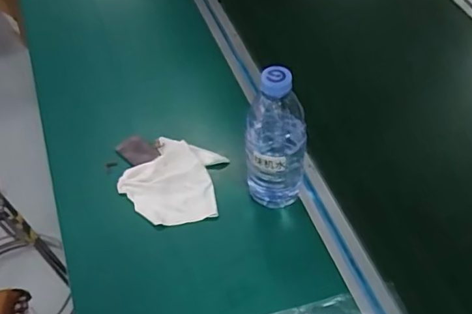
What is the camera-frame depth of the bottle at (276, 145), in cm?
56.2
